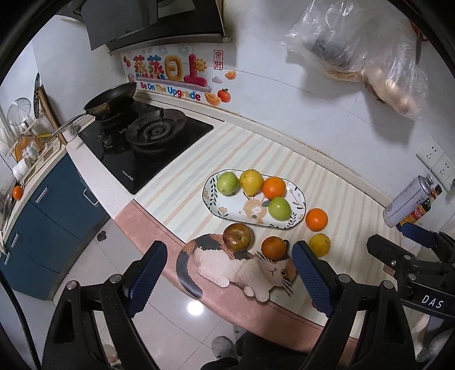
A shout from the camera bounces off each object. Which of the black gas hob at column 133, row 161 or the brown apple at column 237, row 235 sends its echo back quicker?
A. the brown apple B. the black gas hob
A.
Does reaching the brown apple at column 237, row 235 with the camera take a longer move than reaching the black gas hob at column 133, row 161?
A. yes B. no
B.
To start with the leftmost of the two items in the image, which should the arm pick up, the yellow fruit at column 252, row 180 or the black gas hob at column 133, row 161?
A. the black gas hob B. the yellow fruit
A.
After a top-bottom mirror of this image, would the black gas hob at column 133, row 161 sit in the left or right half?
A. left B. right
A.
